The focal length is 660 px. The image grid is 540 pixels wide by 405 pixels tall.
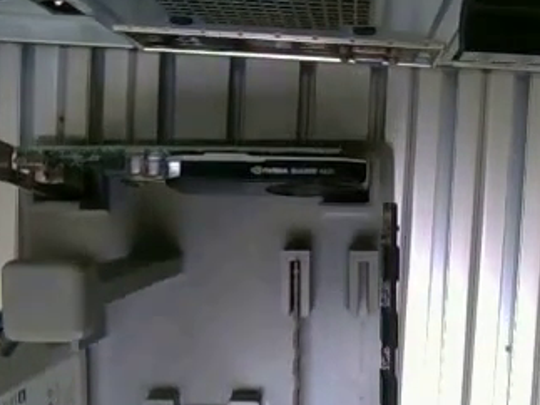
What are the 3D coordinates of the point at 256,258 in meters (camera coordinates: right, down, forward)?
(-0.007, 0.031, 0.367)

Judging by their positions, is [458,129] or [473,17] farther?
[458,129]

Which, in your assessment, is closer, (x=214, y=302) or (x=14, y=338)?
(x=14, y=338)

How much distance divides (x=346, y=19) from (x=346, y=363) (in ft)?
0.615

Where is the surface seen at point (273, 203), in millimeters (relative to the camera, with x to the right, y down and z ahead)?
(3, 1, 366)

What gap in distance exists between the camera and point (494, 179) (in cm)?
35.5

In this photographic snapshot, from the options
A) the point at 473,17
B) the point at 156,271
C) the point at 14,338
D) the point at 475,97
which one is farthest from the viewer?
the point at 475,97

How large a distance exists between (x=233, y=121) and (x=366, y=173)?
0.106 meters

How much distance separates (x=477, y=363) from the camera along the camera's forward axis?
0.358 metres

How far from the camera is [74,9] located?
352mm

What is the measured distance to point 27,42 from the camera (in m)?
0.384

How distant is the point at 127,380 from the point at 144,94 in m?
0.160

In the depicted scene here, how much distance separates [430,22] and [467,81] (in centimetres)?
9.5

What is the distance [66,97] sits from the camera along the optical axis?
385 millimetres

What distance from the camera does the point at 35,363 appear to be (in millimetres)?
324

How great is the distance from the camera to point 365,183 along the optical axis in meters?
0.297

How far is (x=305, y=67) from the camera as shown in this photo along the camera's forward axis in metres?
0.367
